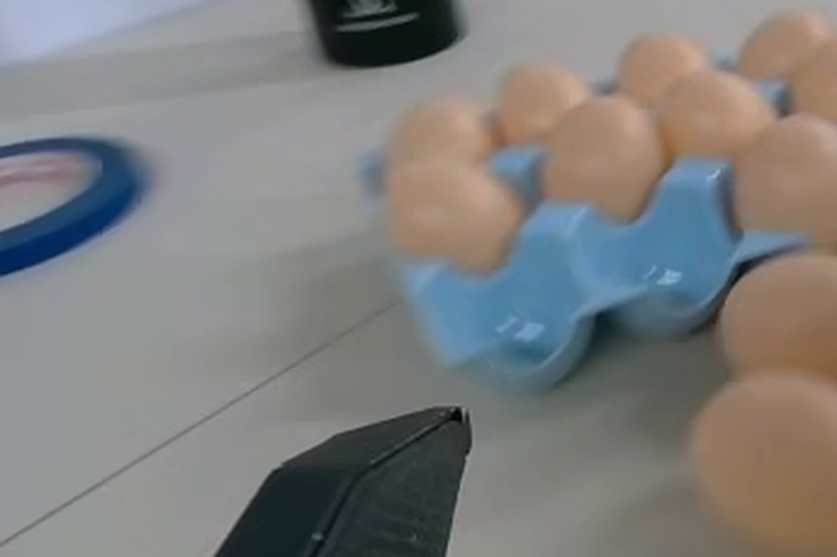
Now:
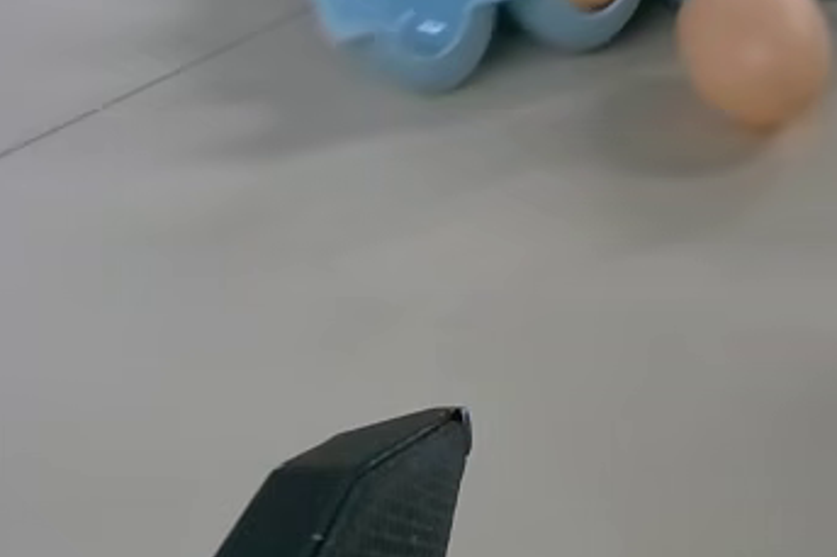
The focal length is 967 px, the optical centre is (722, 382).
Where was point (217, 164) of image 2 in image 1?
hidden
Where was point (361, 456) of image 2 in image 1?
on the gripper
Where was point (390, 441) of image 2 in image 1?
on the gripper
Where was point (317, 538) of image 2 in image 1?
on the gripper
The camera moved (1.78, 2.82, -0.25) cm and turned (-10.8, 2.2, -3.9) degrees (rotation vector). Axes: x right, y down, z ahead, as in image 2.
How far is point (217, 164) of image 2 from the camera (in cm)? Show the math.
In image 1: hidden, so can't triangulate
Estimated depth: about 24.9 cm
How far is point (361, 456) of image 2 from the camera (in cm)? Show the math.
In image 1: it moves with the camera, so can't triangulate
Estimated depth: about 7.9 cm
